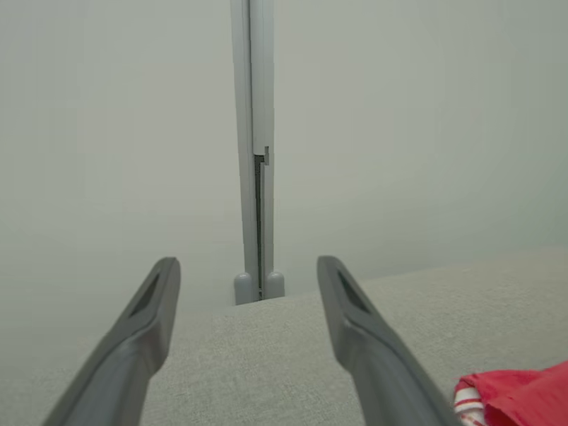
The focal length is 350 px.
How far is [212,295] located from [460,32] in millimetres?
717

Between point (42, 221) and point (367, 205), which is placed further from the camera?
point (367, 205)

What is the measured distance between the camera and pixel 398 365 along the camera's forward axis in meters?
0.07

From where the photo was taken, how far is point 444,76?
0.72 meters

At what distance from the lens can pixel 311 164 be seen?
69.1 centimetres

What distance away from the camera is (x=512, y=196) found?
0.89 metres

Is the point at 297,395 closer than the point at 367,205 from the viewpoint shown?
Yes

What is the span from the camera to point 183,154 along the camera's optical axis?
614mm

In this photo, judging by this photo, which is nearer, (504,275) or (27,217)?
(504,275)

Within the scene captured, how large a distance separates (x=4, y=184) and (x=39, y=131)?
10.6 centimetres

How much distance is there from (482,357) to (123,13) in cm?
63.7

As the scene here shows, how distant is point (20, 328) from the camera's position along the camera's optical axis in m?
0.60

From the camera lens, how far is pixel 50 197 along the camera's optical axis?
0.56 m

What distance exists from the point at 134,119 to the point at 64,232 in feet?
0.77

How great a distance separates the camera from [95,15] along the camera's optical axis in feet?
1.67

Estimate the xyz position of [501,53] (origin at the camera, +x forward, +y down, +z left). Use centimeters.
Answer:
(75.0, -32.4, -44.0)

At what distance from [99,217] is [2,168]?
6.40 inches

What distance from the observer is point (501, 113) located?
79.8 cm

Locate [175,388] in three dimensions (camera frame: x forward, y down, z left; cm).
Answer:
(27.5, 14.9, 9.1)

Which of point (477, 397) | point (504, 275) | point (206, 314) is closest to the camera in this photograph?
point (477, 397)

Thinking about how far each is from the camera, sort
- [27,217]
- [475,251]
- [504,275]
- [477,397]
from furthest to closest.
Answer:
[475,251]
[27,217]
[504,275]
[477,397]

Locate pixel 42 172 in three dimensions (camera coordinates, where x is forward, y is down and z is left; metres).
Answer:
(0.541, -0.069, 0.395)

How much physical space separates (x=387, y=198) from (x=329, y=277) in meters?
0.71
